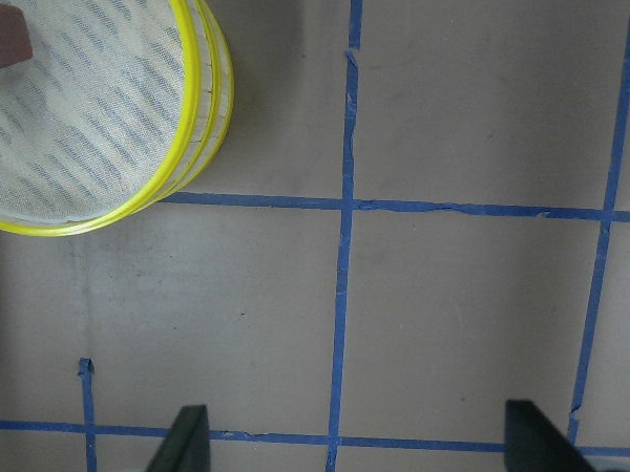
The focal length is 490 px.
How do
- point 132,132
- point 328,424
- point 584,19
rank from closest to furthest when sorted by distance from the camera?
point 132,132 → point 584,19 → point 328,424

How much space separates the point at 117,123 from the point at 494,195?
1.046 ft

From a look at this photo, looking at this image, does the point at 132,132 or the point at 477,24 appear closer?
the point at 132,132

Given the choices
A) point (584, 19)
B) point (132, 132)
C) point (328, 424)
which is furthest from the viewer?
point (328, 424)

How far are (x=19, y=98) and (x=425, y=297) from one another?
0.368 metres

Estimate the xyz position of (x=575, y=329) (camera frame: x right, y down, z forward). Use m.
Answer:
(0.248, 0.089, 0.462)

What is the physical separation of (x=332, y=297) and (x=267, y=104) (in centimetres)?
18.6

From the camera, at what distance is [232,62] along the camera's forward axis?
16.66 inches

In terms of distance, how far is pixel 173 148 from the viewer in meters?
0.314

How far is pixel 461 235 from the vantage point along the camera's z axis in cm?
44.8

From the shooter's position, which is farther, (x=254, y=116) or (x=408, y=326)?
(x=408, y=326)

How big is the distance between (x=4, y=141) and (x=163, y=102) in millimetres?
121

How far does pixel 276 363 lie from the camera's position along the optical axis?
1.558 ft

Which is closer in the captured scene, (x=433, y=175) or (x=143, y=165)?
(x=143, y=165)

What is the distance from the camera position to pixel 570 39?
1.358ft

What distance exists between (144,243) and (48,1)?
0.684 ft

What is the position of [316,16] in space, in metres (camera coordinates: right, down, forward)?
(0.001, -0.187, 0.415)

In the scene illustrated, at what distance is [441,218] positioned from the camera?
445 mm

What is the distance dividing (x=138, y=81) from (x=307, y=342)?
0.895ft

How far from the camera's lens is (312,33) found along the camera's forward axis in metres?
0.417

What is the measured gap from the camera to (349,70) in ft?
1.386

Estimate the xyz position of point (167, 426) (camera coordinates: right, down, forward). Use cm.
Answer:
(-14.8, 19.2, 49.0)

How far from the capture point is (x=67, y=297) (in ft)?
1.530
